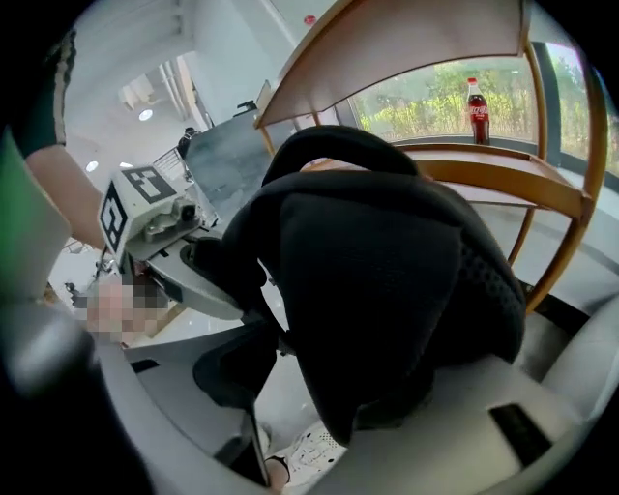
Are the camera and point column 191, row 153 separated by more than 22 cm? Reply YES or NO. YES
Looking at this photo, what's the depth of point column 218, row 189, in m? Point column 218, row 189 sits about 0.548 m away.
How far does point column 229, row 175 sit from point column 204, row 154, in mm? Roughly 143 mm in a straight line.
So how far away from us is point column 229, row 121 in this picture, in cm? Roughly 45.8 cm.
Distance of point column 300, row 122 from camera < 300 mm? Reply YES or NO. NO
